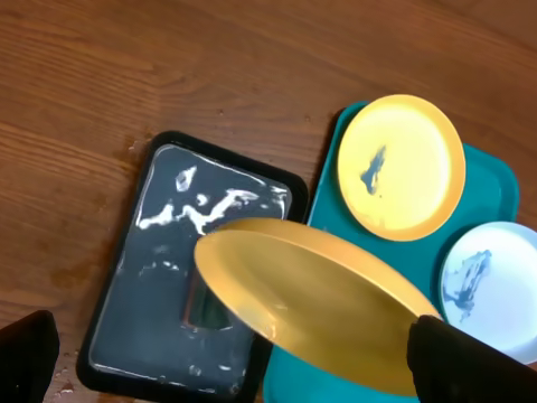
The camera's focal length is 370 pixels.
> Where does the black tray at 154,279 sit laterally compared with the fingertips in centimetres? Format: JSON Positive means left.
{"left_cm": 8.7}
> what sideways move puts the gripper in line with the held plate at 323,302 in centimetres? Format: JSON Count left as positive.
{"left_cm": -6.7}
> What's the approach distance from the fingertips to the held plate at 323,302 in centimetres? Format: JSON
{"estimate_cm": 13.7}
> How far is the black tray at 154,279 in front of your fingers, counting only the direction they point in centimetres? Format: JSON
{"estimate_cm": 25.1}
